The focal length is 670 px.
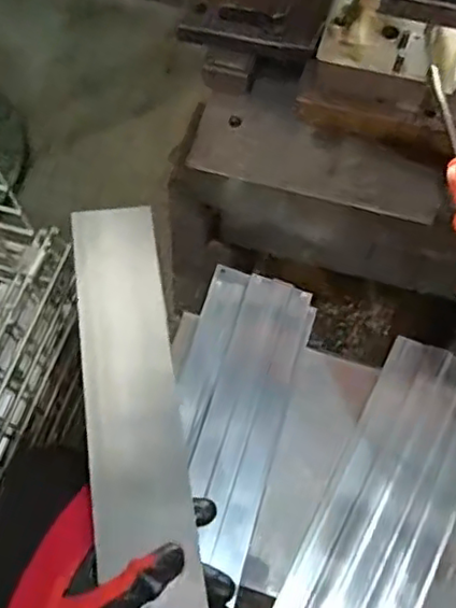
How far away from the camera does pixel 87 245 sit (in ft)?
1.668

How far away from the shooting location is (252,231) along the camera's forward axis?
670 millimetres

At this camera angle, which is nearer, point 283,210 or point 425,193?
point 425,193

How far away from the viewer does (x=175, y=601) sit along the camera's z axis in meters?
0.395

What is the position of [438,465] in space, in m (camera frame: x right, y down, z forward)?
(0.188, 0.144, 0.604)

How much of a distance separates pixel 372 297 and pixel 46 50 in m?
0.865

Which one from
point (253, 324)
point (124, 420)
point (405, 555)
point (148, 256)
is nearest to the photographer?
point (124, 420)

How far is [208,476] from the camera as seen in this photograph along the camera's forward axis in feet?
1.931

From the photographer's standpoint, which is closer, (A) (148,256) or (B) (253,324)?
(A) (148,256)

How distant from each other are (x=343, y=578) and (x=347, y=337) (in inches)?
24.12

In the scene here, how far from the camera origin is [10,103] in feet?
4.619

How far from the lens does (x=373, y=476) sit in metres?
0.605

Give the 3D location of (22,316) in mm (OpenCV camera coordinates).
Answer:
(-250, 16, 808)

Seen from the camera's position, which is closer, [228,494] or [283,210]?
[228,494]

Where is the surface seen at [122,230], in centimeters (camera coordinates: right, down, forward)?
(-8.2, -5.7, 51.9)

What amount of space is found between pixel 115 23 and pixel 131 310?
3.728ft

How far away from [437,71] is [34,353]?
0.558 m

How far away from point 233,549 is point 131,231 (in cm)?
28.4

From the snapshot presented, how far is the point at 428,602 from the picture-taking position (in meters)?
0.585

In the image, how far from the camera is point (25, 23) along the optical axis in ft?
4.670

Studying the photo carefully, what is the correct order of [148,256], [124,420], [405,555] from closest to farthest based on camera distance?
[124,420], [148,256], [405,555]

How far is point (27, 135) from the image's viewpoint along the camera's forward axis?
1393 mm

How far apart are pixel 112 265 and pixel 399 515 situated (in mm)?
331
